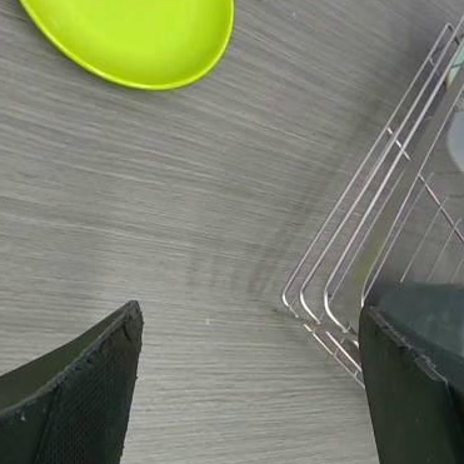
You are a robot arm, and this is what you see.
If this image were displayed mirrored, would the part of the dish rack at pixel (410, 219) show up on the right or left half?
left

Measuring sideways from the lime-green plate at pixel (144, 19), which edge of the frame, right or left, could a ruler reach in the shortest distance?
left

